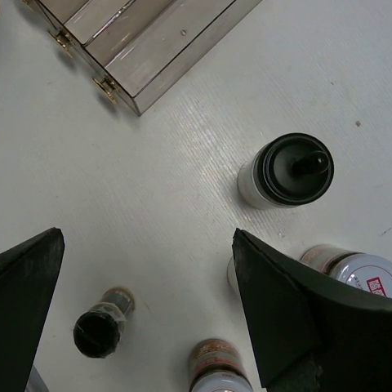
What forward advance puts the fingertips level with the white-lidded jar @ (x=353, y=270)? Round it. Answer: about 4 cm
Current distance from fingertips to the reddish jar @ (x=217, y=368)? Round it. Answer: about 21 cm
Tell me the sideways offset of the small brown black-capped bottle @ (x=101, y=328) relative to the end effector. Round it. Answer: left: 5 cm
